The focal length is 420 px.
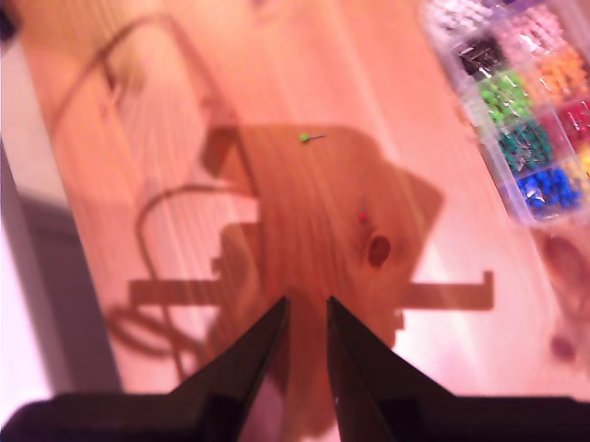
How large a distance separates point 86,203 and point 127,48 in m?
0.09

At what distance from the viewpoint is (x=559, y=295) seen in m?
0.21

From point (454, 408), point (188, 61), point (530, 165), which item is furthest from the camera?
point (188, 61)

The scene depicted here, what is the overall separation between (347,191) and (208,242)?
0.08m

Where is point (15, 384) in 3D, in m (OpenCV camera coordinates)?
(-0.151, 0.085, 0.220)

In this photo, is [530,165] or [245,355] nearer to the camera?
[245,355]

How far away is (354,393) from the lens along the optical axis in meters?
0.09

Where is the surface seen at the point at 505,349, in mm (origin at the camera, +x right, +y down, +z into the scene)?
(102, 63, 209)

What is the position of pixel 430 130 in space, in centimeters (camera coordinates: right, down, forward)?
(6.9, -4.9, 22.1)

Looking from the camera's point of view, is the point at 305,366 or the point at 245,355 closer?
the point at 245,355

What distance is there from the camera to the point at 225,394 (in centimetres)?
7.8

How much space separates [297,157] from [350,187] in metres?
0.03

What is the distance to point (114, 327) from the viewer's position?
224mm

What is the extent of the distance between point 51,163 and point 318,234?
0.15 m

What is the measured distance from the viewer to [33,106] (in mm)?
239

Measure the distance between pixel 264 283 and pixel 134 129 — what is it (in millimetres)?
113

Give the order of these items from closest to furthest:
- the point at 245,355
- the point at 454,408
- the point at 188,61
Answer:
the point at 454,408 < the point at 245,355 < the point at 188,61

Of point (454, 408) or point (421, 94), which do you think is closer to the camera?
point (454, 408)

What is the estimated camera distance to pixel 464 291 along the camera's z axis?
8.39 inches

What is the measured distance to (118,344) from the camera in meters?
0.22

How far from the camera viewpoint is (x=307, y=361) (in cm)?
21.6

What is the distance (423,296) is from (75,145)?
0.680 feet

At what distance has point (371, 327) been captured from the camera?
0.705 ft
